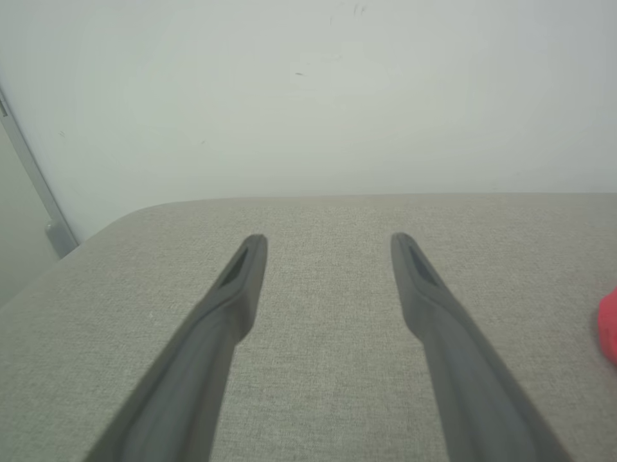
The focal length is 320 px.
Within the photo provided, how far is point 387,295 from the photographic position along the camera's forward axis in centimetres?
27.3

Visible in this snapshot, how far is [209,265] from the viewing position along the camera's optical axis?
0.346 meters

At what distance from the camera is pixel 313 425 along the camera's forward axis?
0.642 feet

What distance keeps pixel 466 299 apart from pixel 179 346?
0.251 metres

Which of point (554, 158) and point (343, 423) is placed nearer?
point (343, 423)

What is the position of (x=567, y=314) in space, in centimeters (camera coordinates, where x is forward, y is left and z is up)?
(23.0, -20.6, -6.8)

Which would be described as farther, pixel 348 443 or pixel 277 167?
pixel 277 167

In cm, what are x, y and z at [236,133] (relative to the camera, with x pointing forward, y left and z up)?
(63.2, 14.3, 19.3)

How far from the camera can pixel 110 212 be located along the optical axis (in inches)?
31.08

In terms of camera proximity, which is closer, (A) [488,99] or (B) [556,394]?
(B) [556,394]

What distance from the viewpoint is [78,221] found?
0.824m

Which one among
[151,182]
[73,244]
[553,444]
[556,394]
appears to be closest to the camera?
[553,444]

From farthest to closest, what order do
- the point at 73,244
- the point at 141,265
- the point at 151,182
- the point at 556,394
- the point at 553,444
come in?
1. the point at 73,244
2. the point at 151,182
3. the point at 141,265
4. the point at 556,394
5. the point at 553,444

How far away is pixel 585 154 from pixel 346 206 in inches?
19.67

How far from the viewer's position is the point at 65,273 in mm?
387

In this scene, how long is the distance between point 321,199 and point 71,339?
1.057 feet

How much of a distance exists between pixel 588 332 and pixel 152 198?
0.794 metres

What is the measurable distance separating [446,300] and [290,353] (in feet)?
0.610

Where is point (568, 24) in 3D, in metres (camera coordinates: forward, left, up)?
(0.441, -0.416, 0.334)

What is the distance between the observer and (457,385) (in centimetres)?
6.0

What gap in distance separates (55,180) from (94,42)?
353 mm

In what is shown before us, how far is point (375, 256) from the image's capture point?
32.2 centimetres

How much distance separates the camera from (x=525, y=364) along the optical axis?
20.3 cm
